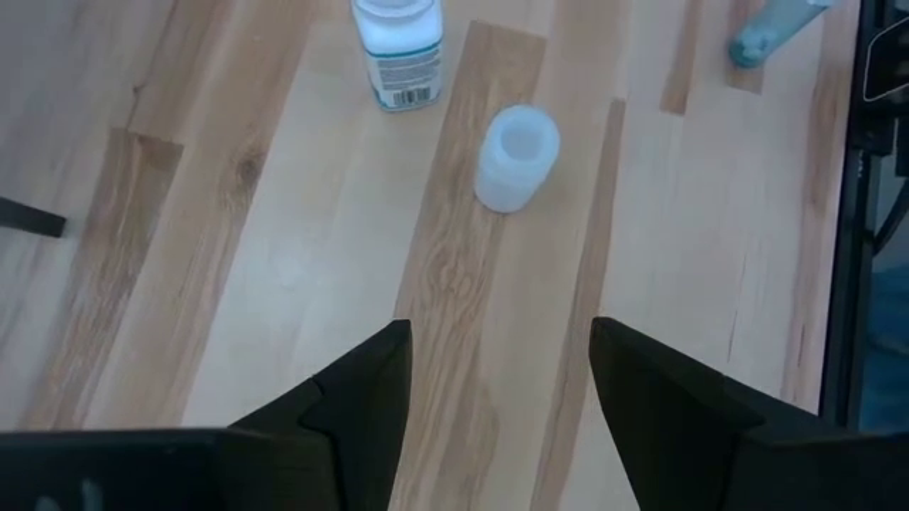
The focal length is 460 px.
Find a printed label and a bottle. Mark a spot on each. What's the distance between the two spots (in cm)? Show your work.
Printed label: pixel (405, 73), depth ~ 22.0 cm
Bottle: pixel (399, 23), depth ~ 18.9 cm
Offset in the image plane ~ 0.8 cm
Depth offset = 22.0 - 18.9 = 3.1 cm
Total distance = sqrt(offset in the image plane**2 + depth offset**2) = sqrt(0.8**2 + 3.1**2) = 3.2 cm
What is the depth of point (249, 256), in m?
0.240
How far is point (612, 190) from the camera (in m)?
0.258
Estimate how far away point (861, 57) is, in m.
0.274
